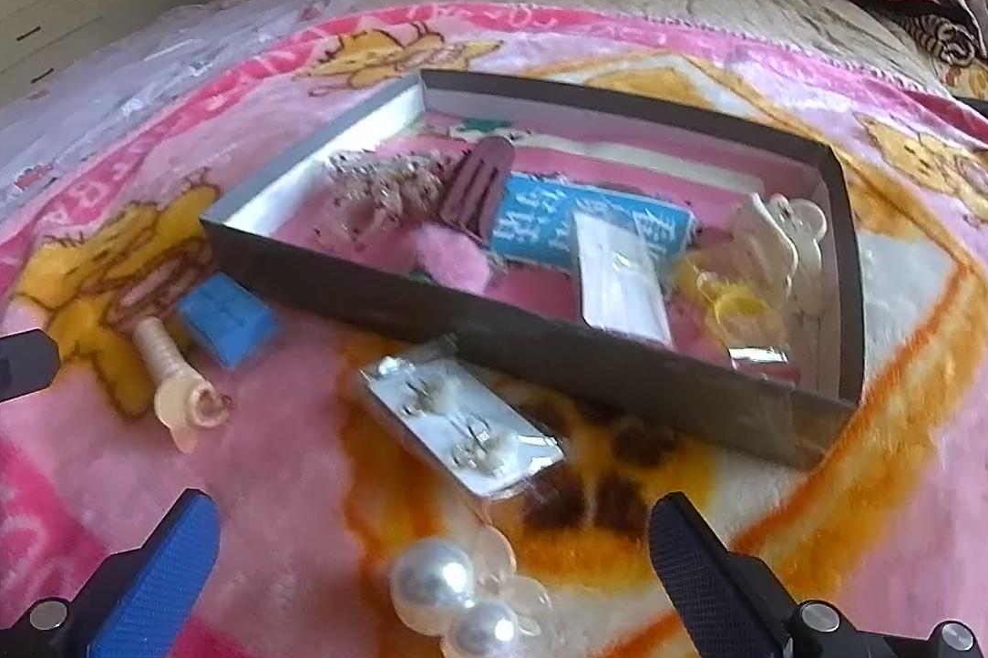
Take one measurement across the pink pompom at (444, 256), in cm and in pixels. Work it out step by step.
Real span: about 3.5 cm
Edge pixels: (413, 246), (492, 272)
Span in the image = sqrt((492 - 413)^2 + (272 - 246)^2) = 83 px
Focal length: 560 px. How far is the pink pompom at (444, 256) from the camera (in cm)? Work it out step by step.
Depth = focal length * real span / span in the image = 560 * 3.5 / 83 = 23.6 cm
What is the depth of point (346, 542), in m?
0.182
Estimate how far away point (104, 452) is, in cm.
21.9
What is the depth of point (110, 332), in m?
0.269
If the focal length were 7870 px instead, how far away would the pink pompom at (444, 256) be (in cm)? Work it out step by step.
Depth = focal length * real span / span in the image = 7870 * 3.5 / 83 = 331.9 cm
